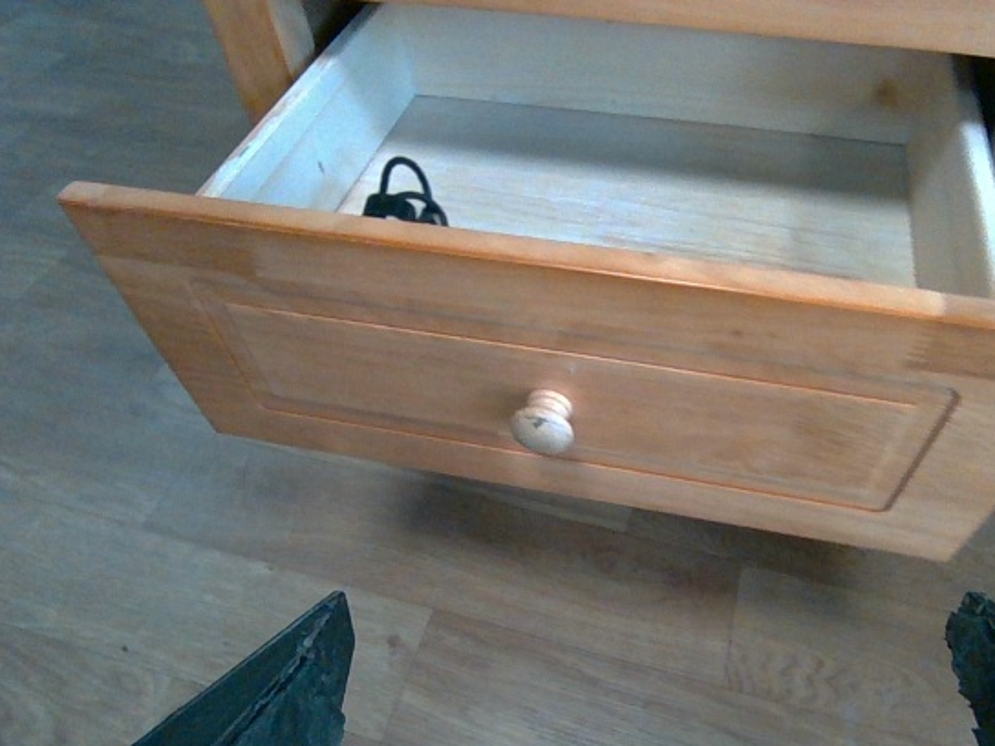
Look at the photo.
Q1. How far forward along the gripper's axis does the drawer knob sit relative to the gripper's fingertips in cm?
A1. 17.2 cm

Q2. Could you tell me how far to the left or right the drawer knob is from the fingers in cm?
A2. left by 2.2 cm

